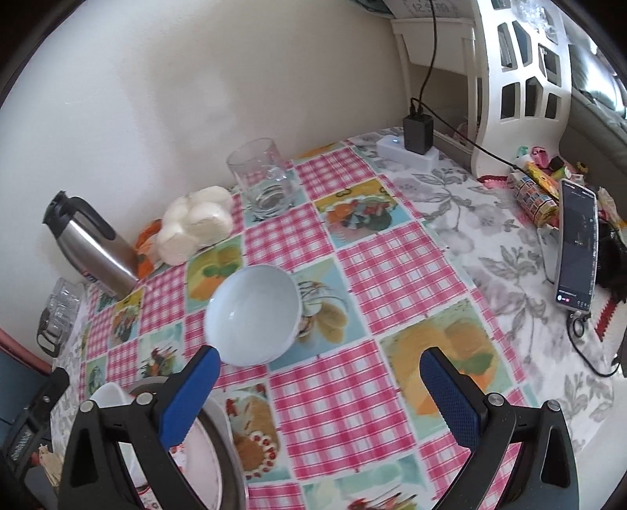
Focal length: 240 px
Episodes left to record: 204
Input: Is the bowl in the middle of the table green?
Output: No, it's white.
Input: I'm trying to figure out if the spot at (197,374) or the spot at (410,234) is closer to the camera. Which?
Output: the spot at (197,374)
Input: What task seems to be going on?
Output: Possibly clearing or setting a table
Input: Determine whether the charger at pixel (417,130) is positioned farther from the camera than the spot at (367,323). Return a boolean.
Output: true
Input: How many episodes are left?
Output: 204 episodes
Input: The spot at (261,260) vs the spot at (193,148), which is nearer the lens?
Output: the spot at (261,260)
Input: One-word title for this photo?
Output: Tabletop
